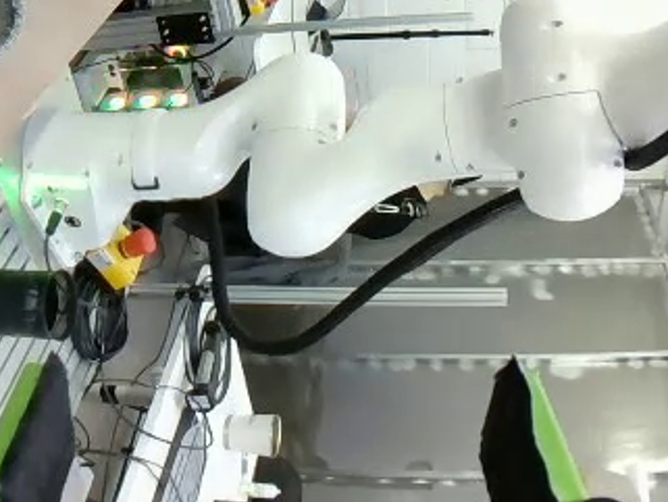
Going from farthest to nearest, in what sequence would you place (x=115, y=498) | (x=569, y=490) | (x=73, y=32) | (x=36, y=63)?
(x=115, y=498)
(x=73, y=32)
(x=36, y=63)
(x=569, y=490)

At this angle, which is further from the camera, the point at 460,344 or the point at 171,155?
the point at 460,344

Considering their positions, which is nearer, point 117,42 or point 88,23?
point 88,23

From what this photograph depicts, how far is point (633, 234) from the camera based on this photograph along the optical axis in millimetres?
3851

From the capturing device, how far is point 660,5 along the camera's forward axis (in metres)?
3.198

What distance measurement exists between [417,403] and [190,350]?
2195 millimetres

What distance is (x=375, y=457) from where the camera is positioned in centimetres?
312.5

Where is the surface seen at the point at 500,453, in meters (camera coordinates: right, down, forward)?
(0.031, 0.037, 0.134)

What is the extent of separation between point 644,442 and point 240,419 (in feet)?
7.708

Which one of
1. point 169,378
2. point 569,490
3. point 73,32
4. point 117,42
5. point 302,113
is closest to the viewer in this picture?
point 569,490

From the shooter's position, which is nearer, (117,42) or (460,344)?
(117,42)

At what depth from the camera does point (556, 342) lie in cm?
345.4

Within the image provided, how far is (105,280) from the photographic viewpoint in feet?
3.510

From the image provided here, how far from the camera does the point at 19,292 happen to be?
807mm

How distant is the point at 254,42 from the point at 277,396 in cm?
176.3

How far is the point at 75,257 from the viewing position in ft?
3.231

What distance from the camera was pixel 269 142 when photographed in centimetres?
83.4

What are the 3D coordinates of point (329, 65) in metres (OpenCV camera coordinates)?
(-0.003, -0.225, 0.906)

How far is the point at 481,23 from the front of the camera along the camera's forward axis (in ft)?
10.962

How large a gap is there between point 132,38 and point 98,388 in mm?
1162

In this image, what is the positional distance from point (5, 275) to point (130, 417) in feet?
1.244

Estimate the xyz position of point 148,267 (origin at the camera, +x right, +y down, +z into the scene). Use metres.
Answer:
(-0.321, 0.031, 1.290)

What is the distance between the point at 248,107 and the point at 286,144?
0.277ft
